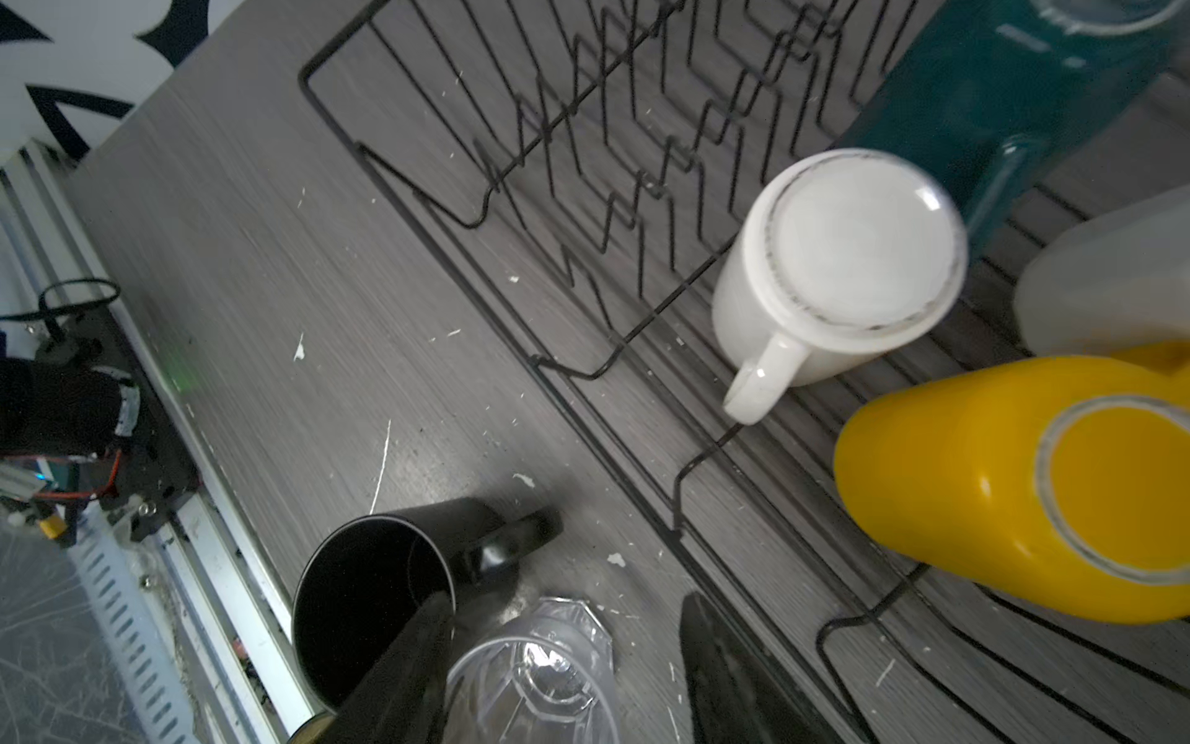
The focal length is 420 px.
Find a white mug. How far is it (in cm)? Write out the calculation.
Position in the image: (845, 270)
Opposite edges: (773, 180), (867, 360)
Span in pixels = √((867 - 773)² + (360 - 180)²) = 203 px
True span ≈ 8.0 cm
Depth = focal length × true span / span in pixels = 420 × 8.0 / 203 = 16.6 cm
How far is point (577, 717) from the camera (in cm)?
24.9
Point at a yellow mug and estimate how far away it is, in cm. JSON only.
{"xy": [1014, 473], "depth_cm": 13.0}
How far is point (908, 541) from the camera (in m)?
0.179
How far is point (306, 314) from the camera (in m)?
0.334
